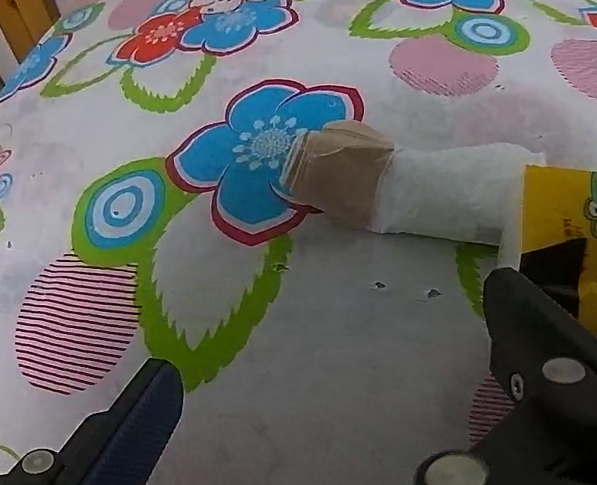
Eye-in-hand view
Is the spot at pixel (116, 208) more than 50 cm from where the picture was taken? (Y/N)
N
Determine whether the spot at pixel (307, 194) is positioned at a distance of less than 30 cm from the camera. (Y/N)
Y
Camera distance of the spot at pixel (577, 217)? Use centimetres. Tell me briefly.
In camera coordinates, the spot at pixel (577, 217) has a depth of 10.7 cm.
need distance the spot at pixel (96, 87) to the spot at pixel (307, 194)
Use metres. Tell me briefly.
Between the spot at pixel (96, 87) and the spot at pixel (307, 194), the distance is 0.174 m.
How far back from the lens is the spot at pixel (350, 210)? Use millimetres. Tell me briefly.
From the viewpoint of this photo, the spot at pixel (350, 210) is 156 mm away.
